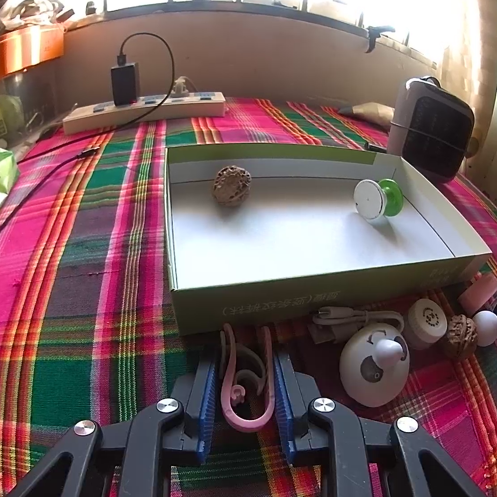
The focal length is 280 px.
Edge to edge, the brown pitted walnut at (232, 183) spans 2.7 cm.
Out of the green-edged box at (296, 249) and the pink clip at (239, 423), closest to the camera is the pink clip.
